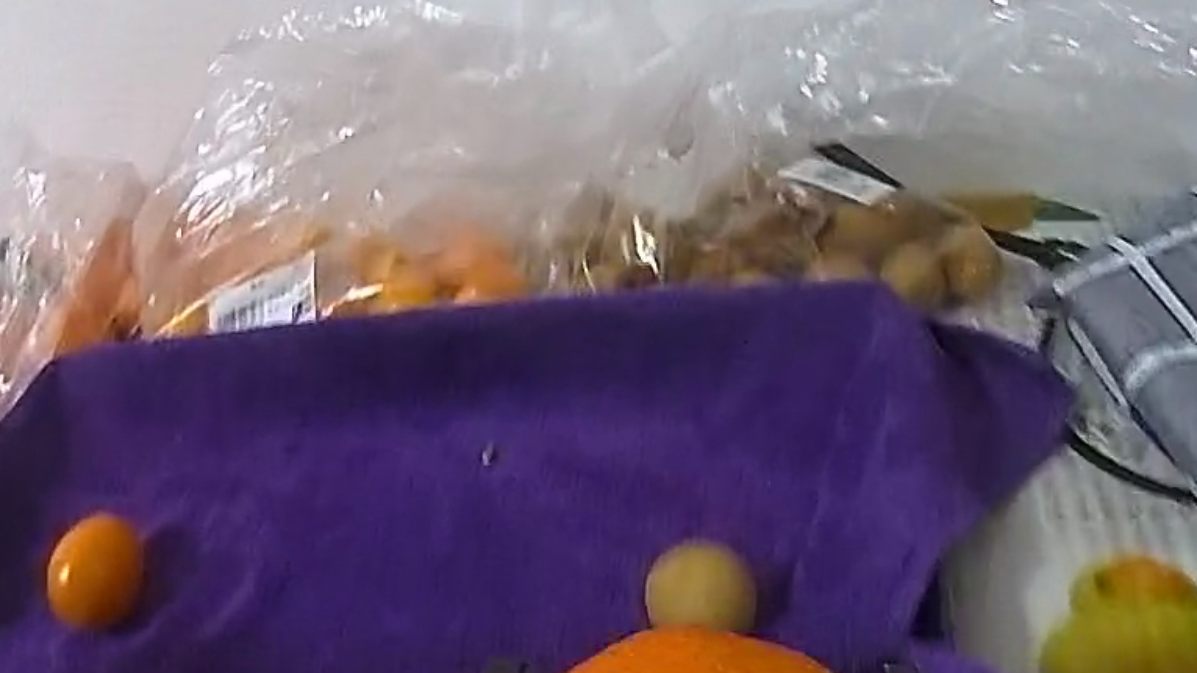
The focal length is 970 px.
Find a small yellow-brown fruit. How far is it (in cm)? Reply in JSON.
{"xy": [700, 586], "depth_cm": 21.9}
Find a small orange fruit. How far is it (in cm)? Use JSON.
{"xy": [94, 570], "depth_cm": 24.5}
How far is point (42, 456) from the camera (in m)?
0.305
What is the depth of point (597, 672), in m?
0.102
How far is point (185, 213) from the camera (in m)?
0.345
